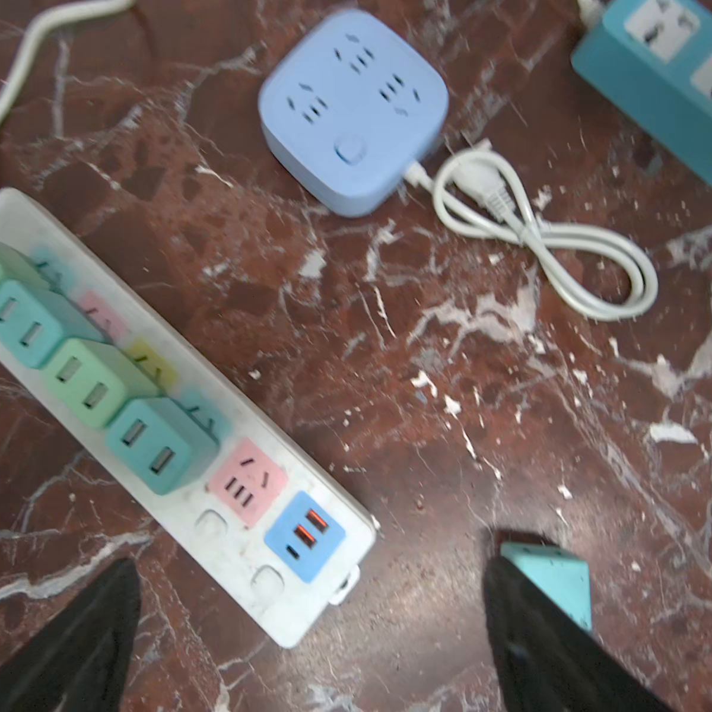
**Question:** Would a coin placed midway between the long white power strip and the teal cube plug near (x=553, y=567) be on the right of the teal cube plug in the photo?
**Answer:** no

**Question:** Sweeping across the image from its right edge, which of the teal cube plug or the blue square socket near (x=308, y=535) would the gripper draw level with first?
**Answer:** the teal cube plug

